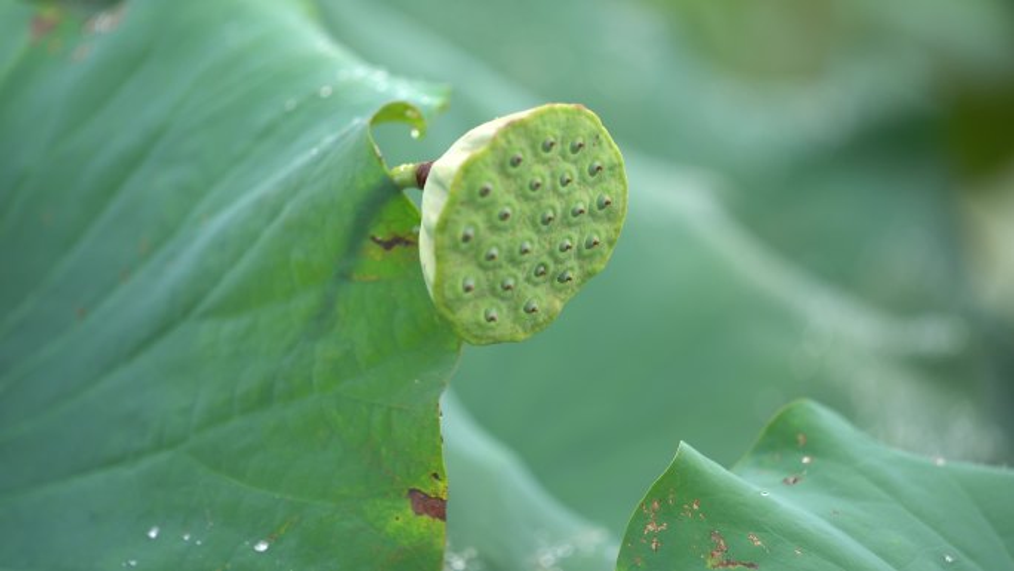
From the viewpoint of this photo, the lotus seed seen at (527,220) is 66.2 cm away.
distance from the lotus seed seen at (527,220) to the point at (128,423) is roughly 23.0 cm
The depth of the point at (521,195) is 65.8 cm.
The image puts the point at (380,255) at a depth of 73.2 cm.
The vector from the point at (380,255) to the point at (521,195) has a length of 9.4 cm.
